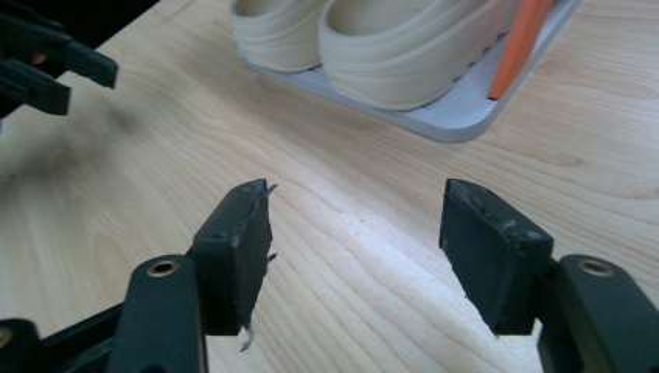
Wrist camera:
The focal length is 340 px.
- What distance separates the orange post from the camera in cm?
= 17.8
- Where in the image do you see any beige shoes, and how far from the camera (in cm)?
= x=389, y=47, 17.9 cm
